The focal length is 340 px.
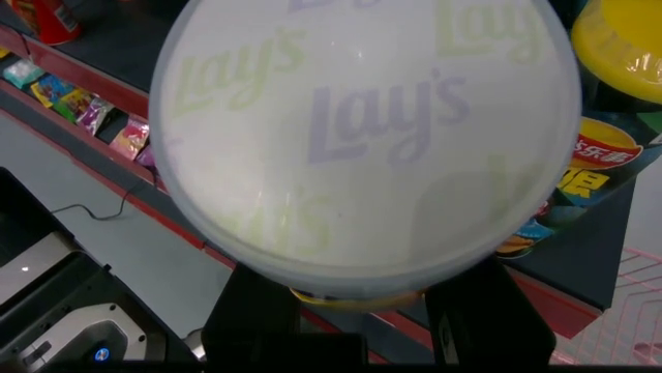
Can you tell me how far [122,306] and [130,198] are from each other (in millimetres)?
1084

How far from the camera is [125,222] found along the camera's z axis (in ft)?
4.616

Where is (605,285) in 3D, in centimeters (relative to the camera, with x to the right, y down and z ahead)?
(23.0, 8.2, 29.0)

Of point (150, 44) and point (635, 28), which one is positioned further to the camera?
point (150, 44)

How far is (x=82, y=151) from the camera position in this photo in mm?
1515

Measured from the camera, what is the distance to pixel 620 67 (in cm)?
14.2

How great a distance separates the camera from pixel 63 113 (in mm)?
1073

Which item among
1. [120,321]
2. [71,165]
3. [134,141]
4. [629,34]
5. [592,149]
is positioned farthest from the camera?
[71,165]

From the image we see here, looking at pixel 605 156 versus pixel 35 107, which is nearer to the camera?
pixel 605 156

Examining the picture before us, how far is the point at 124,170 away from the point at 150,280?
1.557 ft

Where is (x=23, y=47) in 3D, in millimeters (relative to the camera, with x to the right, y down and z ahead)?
(-518, -237, 589)

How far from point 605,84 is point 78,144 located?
185.8cm

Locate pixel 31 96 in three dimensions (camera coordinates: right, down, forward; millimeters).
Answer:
(-962, -293, 1121)

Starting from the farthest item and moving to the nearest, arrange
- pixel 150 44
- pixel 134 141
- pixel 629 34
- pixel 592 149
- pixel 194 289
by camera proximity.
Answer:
pixel 194 289
pixel 134 141
pixel 150 44
pixel 592 149
pixel 629 34

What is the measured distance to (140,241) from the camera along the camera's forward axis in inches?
53.34

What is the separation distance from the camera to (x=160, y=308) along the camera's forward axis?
122.9 centimetres

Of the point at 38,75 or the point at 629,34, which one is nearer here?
the point at 629,34

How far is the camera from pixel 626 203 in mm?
326

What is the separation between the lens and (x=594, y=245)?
308mm

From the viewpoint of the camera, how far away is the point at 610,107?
155 millimetres

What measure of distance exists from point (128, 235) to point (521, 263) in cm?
144.9

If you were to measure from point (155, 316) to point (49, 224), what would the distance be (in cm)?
21.1

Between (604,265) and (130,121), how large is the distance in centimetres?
108.4
